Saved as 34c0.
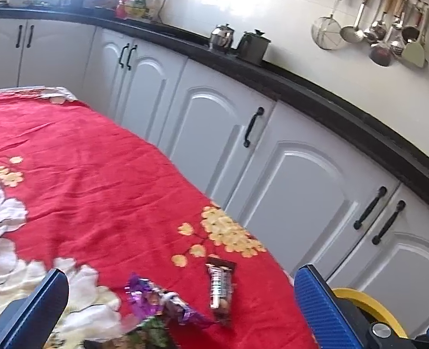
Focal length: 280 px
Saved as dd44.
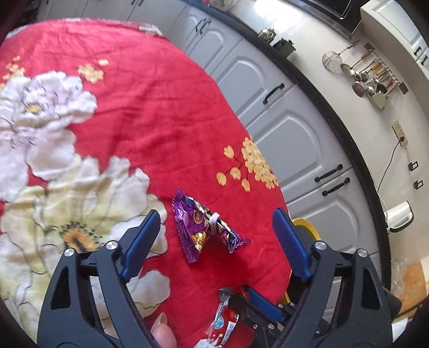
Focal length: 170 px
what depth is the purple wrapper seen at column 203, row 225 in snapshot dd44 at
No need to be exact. 13cm
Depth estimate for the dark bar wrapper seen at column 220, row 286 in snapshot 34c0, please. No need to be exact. 25cm
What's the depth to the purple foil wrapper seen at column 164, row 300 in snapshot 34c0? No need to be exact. 20cm
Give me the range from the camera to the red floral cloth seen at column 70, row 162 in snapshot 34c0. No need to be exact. 34cm
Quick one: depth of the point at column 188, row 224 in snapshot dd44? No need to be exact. 13cm
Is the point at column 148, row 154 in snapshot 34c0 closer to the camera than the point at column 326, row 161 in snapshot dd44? yes
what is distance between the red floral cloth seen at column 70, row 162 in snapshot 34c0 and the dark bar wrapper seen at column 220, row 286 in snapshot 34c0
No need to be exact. 25cm
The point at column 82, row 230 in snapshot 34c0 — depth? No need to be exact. 26cm
